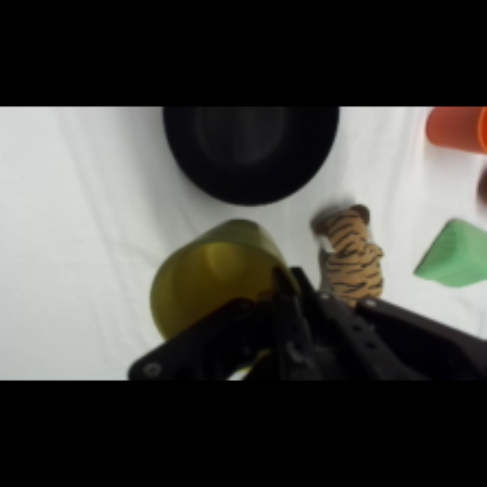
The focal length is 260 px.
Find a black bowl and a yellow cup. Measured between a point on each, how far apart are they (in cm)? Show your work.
Black bowl: at (246, 155), depth ≈ 32.8 cm
Yellow cup: at (238, 259), depth ≈ 20.5 cm
Difference across the image ≈ 12.5 cm
Depth difference = 32.8 − 20.5 = 12.3 cm
Straight-line distance = √(difference across the image² + depth difference²) = √(12.5² + 12.3²) = 17.5 cm
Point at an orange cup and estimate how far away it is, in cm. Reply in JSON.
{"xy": [453, 127], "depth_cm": 30.7}
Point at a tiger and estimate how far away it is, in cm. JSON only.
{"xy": [353, 270], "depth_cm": 33.0}
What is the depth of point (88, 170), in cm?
31.3
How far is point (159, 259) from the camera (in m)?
0.362
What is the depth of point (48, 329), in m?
0.377
